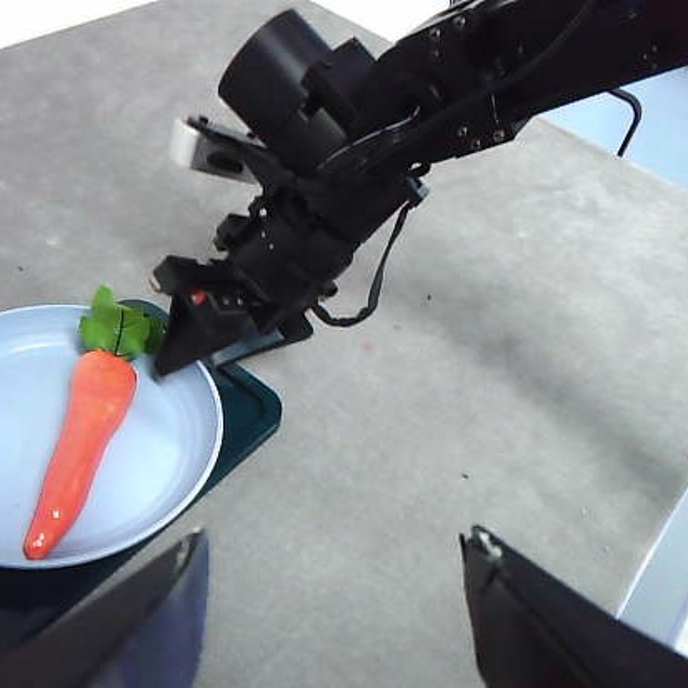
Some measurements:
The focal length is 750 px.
[request] how much left or right till im lined up with the carrot near x=82, y=442
Use a full sentence.
[reply] Laterally, the carrot near x=82, y=442 lies away from the gripper tips by 0.161 m left.
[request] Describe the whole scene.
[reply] A robot arm reaches down over a grey surface towards a round, shallow dish on the left. In the dish lies a carrot with a leafy top, and the dish rests on a dark, flat-edged object. Two dark gripper fingers show at the bottom of the view.
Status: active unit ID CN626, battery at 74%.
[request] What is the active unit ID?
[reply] The active unit ID is CN626.
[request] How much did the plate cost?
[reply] Can't tell from the photo.
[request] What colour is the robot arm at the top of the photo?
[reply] Black
[request] How much farther forward along the approach axis is the carrot near x=82, y=442 than the fingertips? Use a full sentence.
[reply] In the gripper's forward direction, the gap from the tips to the carrot near x=82, y=442 measures 0.320 m.
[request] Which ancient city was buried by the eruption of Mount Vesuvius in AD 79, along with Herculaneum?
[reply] Pompeii
